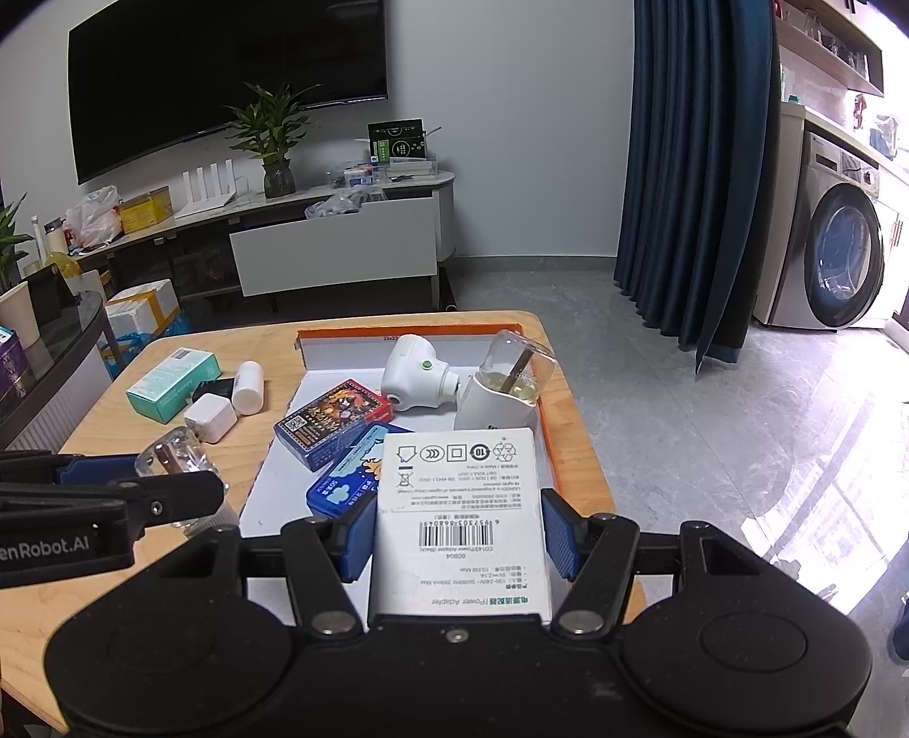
Prompt: width of the white nebulizer @ <415, 380> (millimeters)? A rough figure will do.
Response: 54 mm.

Prompt: What is the Euclidean distance between the tray @ <336, 355> and the white nebulizer @ <415, 380> (millimeters)? A rough figure will do.
Response: 119 mm.

